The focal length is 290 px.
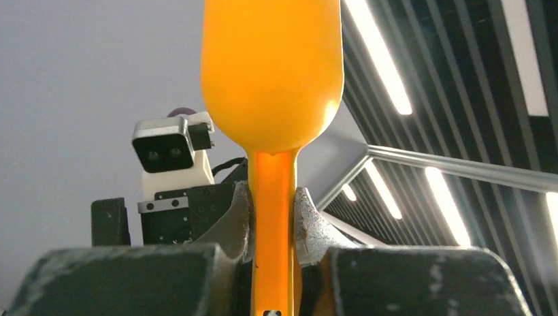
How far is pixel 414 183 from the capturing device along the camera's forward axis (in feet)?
9.725

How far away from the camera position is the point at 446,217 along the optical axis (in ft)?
9.336

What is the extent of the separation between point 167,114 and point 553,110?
195.7 cm

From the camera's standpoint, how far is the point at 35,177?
0.610m

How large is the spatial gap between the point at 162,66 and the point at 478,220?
2.878m

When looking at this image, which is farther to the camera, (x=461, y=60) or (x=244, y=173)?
(x=461, y=60)

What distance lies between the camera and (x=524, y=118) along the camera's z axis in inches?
66.76

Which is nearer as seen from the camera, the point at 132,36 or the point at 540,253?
the point at 132,36

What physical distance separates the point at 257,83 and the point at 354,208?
4680 millimetres

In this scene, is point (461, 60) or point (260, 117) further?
point (461, 60)

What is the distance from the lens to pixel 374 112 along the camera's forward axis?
2.653 metres

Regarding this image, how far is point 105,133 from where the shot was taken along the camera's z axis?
656 millimetres

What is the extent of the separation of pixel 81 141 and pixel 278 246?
2.242ft

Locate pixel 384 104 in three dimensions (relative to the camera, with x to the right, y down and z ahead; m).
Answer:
(0.906, -0.458, 2.486)

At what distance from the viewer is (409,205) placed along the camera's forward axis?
10.856 feet

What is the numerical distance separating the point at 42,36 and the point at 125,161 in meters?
0.291

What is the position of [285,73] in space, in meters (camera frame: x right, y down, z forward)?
(0.002, -0.030, 0.103)

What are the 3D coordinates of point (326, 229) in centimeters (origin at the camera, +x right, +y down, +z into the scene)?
(1.4, 2.2, 8.8)

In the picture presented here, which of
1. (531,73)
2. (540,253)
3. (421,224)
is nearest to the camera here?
(531,73)

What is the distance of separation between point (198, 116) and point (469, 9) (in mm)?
1872

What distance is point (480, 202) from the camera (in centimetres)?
242.0

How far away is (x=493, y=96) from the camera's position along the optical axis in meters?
1.761

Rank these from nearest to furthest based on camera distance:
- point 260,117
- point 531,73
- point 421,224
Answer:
point 260,117, point 531,73, point 421,224
